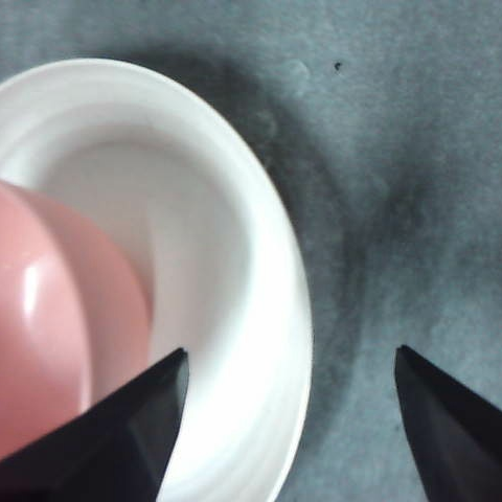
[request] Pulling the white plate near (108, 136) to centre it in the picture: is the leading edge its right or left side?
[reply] Right
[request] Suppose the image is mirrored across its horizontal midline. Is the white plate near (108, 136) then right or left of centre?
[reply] Left
